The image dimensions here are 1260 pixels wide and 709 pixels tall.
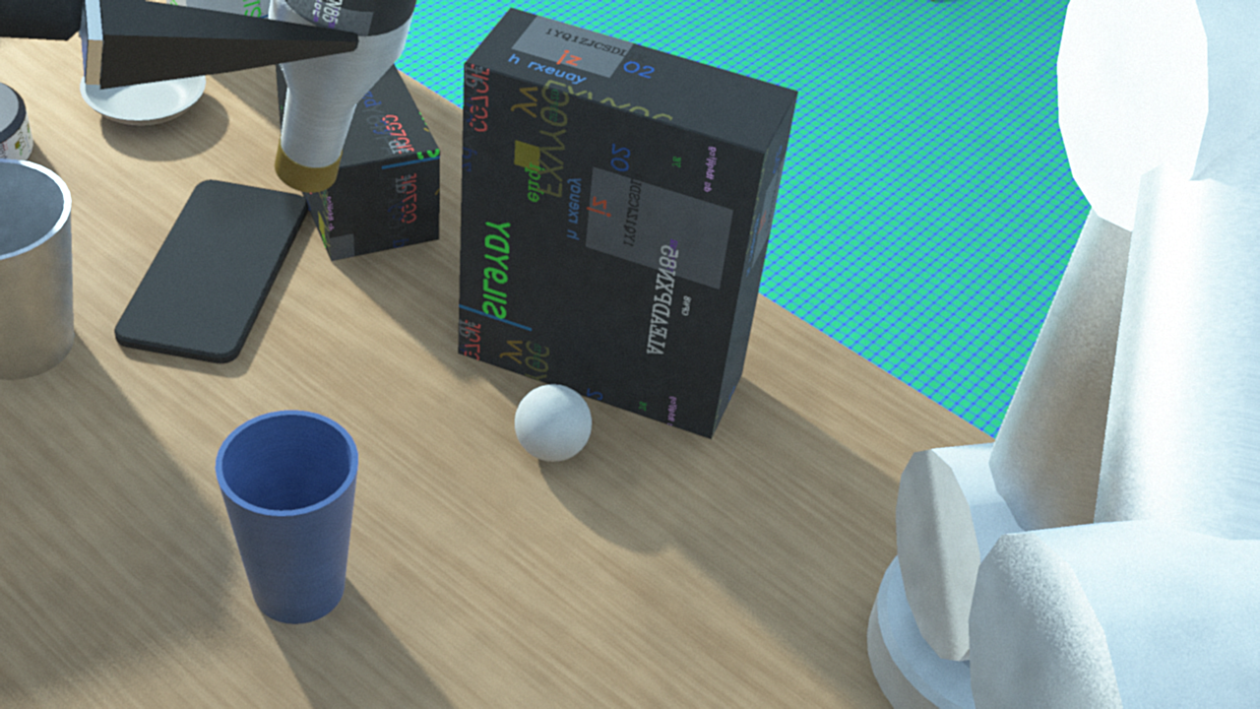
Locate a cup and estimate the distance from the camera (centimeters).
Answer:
(284, 479), 80.2 centimeters

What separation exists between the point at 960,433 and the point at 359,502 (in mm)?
351

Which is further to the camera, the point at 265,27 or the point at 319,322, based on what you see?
the point at 319,322

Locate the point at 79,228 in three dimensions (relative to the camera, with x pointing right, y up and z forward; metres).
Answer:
(-0.344, 0.078, 1.001)

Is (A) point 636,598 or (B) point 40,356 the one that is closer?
(A) point 636,598

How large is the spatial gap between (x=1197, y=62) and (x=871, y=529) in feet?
1.398

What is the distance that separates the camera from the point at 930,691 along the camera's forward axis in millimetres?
773

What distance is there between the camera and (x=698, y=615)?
83.4cm

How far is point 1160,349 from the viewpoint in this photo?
1.635ft

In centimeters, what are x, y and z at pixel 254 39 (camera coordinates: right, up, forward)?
(-15.0, 12.6, 64.1)

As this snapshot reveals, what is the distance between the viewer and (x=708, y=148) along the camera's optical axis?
0.787 m

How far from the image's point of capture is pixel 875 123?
2193 mm

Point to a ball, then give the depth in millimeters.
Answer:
(552, 422), 870 millimeters

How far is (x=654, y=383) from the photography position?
2.981 feet

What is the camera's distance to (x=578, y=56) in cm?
82.0

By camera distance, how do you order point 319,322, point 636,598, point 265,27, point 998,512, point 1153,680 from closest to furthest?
point 1153,680 < point 265,27 < point 998,512 < point 636,598 < point 319,322

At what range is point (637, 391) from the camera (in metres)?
0.918

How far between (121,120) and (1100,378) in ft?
2.268

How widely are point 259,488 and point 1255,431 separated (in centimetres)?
49.3
